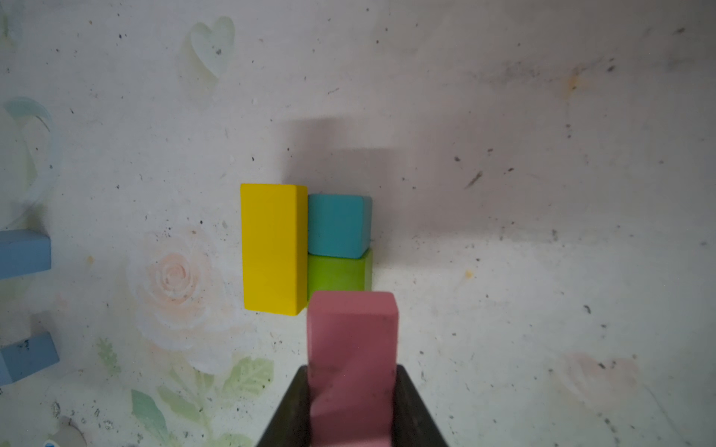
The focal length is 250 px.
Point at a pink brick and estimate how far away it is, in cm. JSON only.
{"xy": [351, 319], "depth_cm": 7.7}
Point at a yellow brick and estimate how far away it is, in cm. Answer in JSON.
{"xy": [274, 205], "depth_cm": 11.8}
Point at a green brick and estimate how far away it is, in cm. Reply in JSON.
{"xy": [334, 273], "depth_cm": 13.2}
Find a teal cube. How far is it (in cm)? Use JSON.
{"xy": [339, 215], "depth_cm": 12.7}
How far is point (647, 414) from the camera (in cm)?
13.5
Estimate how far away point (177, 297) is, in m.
0.197
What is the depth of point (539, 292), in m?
0.139
